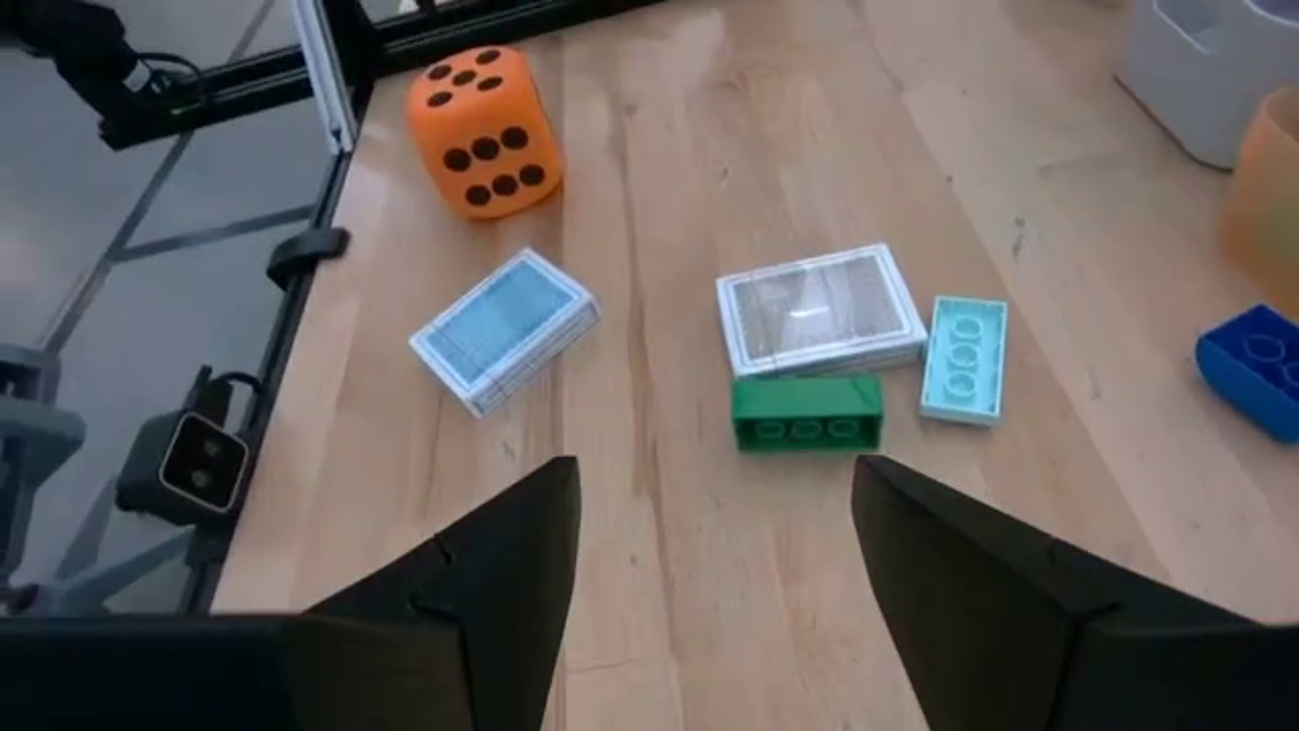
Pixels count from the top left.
Prompt: What's the biggest dimension of the green brick?
Options: 6.3 centimetres | 4.4 centimetres
Response: 6.3 centimetres

